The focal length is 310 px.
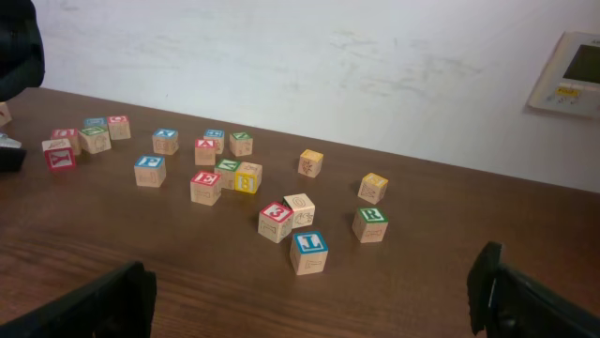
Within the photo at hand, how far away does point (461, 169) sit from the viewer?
1.986 feet

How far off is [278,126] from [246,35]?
0.183 metres

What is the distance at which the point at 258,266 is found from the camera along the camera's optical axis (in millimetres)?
319

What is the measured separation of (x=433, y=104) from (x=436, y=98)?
0.013 metres

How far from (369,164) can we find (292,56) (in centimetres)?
24.5

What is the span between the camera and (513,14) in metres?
0.479

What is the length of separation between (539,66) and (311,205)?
467 mm

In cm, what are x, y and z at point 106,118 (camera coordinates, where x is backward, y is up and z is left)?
(-50.4, 8.3, 31.9)

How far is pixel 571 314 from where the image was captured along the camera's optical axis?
6.1 centimetres

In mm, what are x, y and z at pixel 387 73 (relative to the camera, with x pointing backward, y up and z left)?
(-551, 172, -164)

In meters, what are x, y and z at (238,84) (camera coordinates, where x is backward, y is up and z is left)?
(-0.602, 0.167, 0.116)

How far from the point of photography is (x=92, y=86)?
0.653 meters

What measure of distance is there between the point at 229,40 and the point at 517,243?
0.570 metres

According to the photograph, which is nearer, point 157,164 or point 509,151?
point 157,164

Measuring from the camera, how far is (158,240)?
0.330 meters

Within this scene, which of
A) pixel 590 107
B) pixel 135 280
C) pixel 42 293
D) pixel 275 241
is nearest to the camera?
pixel 135 280

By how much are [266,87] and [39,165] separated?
380 millimetres

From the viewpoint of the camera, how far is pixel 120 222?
1.136 feet

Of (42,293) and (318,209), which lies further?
(318,209)

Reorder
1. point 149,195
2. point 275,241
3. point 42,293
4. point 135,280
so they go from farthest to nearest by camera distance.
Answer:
point 149,195, point 275,241, point 42,293, point 135,280

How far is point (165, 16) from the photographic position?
0.561 m

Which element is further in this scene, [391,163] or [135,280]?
[391,163]

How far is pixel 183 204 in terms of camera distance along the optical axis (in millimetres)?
390
